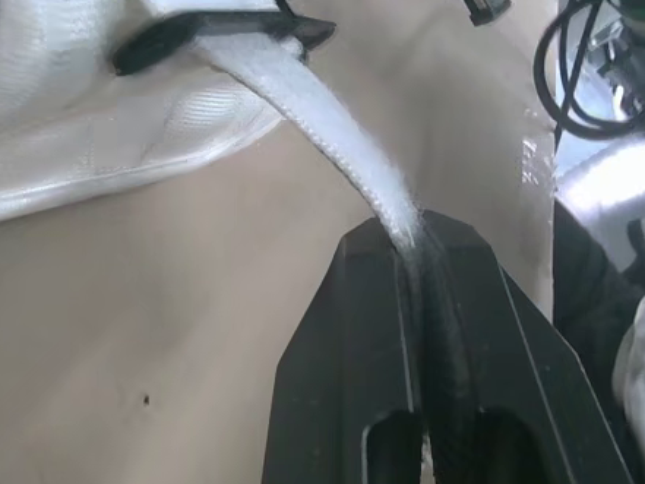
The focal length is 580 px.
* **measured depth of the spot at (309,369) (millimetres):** 64
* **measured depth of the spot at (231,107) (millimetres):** 147
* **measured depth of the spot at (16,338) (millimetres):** 116
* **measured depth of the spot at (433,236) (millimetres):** 78
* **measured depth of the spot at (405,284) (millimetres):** 74
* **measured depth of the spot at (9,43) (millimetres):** 70
